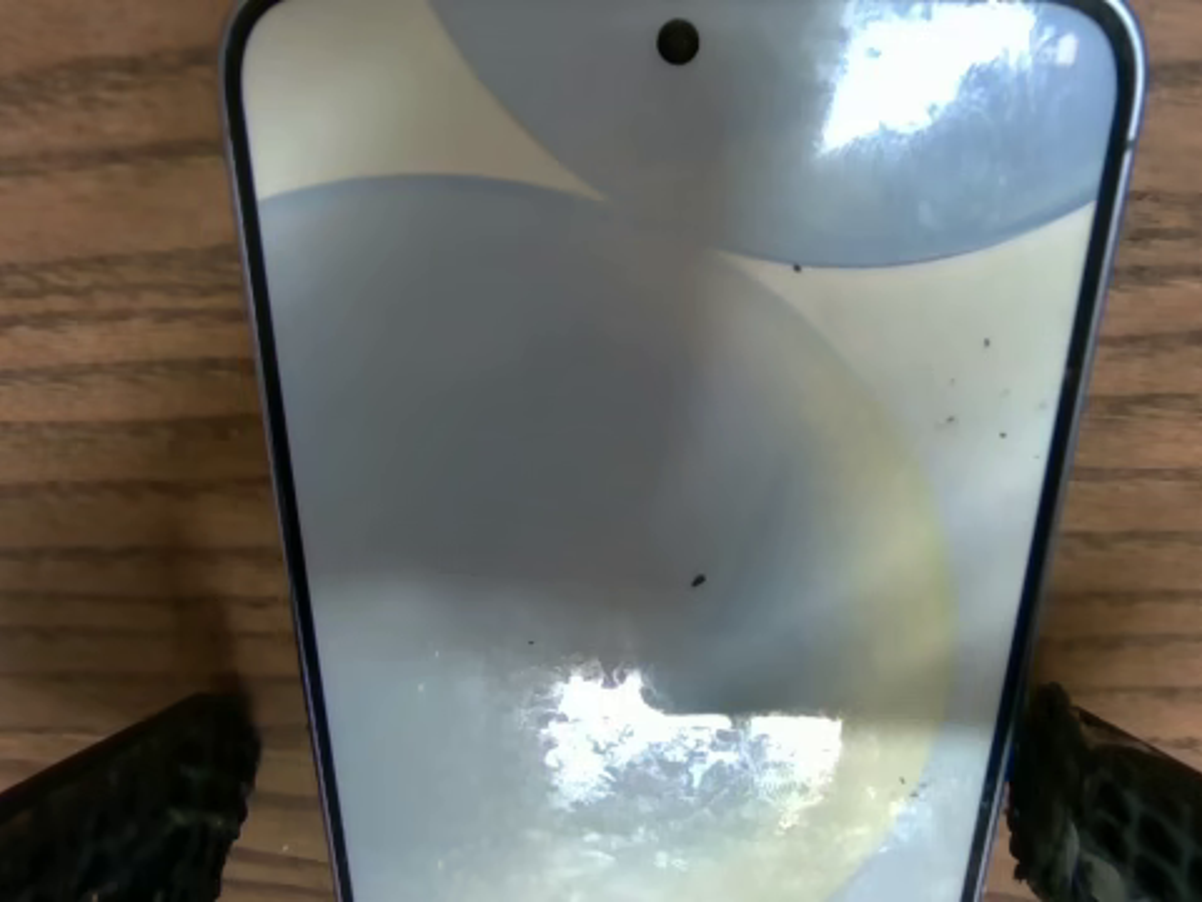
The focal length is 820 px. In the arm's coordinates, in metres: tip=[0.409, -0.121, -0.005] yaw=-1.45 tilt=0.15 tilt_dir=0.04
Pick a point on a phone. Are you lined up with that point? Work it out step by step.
Phone: pixel (679, 246)
Spot straight below the gripper: (632, 740)
Gap right in the picture ≈ 0.004 m
Gap up in the picture ≈ 0.057 m
Picture right, in the arm's axes = (cos(yaw), sin(yaw)) = (cos(-1.45), sin(-1.45)) = (0.121, -0.993)
Picture up, in the arm's axes = (-sin(yaw), cos(yaw)) = (0.993, 0.121)
Move = gap right × picture right + gap up × picture up = 0.004 × (0.121, -0.993) + 0.057 × (0.993, 0.121) = (0.057, 0.003) m
New position = tip + move = (0.409, -0.121) + (0.057, 0.003) = (0.466, -0.118) m
Distance to move = √(0.057² + 0.003²) = 0.057 m
Lined up (within 0.02 m)? 0.057 ≥ 0.02, so no
